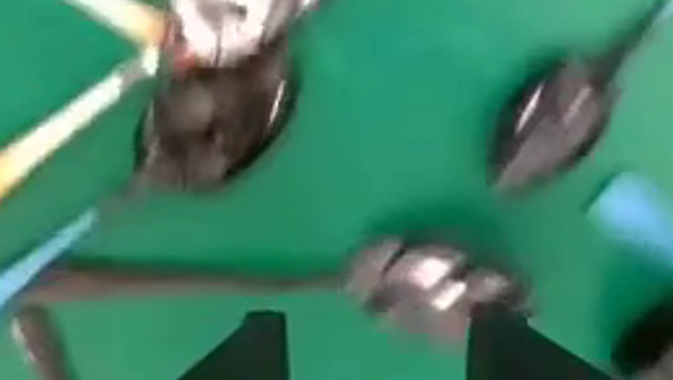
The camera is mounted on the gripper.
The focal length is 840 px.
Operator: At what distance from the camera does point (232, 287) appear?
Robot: 0.328 metres
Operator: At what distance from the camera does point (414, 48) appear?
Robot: 0.298 metres
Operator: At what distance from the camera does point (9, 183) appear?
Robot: 0.313 metres
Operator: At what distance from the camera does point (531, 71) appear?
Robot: 0.299 metres
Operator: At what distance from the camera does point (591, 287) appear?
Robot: 0.322 metres
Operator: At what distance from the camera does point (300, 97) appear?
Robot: 0.304 metres
